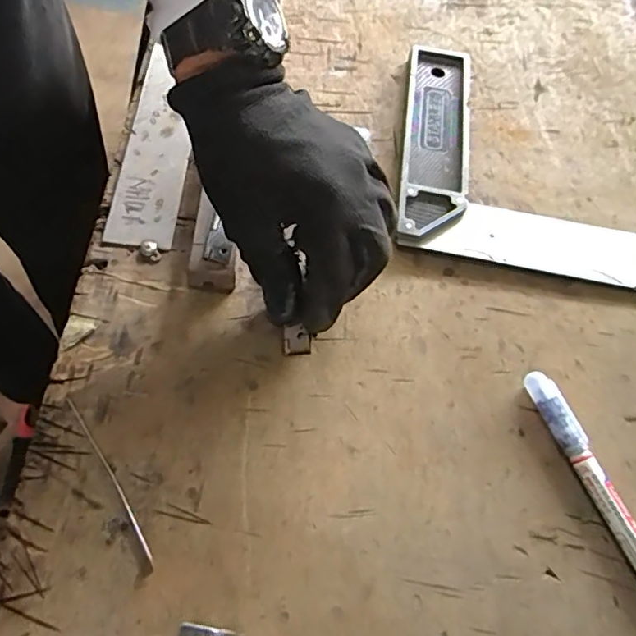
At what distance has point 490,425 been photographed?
1.082ft

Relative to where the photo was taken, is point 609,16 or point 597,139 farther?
point 609,16

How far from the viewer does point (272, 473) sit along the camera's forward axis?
297 mm

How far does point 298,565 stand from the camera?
0.280 meters

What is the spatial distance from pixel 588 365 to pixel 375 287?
0.133 metres

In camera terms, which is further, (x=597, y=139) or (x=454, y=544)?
(x=597, y=139)

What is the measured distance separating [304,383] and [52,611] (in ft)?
0.550

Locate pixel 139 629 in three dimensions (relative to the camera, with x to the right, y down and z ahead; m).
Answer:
(-0.084, 0.143, 0.256)

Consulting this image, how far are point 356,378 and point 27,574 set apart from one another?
0.197 meters

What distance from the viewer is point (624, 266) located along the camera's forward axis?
0.387 meters

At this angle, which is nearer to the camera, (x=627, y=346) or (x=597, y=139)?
(x=627, y=346)

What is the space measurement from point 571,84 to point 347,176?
29.8 cm

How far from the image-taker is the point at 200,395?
0.309 metres

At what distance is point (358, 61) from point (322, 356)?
26.0 cm

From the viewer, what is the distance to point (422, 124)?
41.6 centimetres

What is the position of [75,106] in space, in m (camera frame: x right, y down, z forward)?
(-0.234, -0.204, 0.501)

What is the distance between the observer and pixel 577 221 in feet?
1.329

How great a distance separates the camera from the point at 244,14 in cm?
25.9

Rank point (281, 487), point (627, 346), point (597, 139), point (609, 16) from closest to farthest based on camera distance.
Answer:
point (281, 487) → point (627, 346) → point (597, 139) → point (609, 16)

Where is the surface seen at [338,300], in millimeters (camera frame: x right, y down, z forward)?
(9, -10, 296)

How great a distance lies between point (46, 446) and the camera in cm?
28.3

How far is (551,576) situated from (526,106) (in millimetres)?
334

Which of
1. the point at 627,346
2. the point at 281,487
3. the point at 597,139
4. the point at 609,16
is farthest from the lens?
the point at 609,16
